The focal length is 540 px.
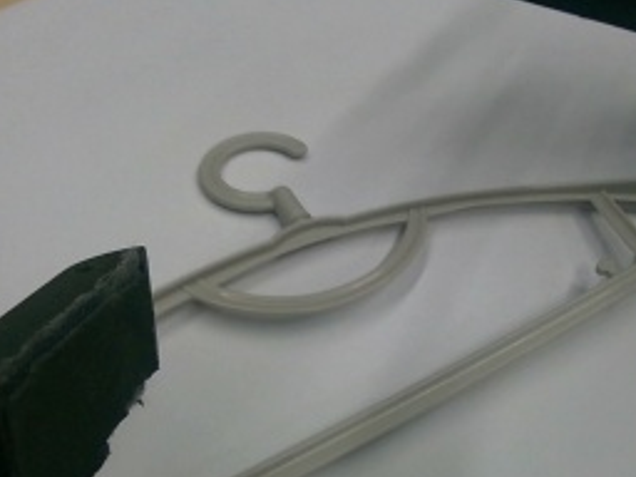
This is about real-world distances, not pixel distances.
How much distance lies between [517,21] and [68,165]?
0.377 m

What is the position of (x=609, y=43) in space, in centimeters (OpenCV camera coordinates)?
(24.8, -16.6, 43.7)

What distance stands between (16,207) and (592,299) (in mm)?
295

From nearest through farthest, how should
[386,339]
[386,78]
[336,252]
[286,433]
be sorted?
[286,433] < [386,339] < [336,252] < [386,78]

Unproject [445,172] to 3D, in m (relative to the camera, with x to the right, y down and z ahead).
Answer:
(0.077, -0.039, 0.319)

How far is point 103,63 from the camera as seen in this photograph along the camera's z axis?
37.7cm

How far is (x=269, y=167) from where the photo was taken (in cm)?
31.5

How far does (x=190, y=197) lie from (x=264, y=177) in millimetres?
42

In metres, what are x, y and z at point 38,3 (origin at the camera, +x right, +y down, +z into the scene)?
(-0.213, -0.180, 0.427)

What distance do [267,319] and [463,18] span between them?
34.0cm

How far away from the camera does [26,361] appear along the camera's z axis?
2.51 inches

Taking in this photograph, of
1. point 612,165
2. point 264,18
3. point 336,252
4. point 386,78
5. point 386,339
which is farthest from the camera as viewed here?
point 264,18

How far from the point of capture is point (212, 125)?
33.8 cm

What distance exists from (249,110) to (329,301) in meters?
0.158

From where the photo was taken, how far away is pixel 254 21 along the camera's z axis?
429 millimetres

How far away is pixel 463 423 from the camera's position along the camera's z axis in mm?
216

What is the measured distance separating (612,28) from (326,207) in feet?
1.135

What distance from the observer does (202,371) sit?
22.9 cm

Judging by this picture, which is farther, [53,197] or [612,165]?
[612,165]

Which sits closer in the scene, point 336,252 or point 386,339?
point 386,339

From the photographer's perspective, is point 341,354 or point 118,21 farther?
point 118,21

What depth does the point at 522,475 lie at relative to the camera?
20.3 cm

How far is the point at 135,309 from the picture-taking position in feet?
0.280
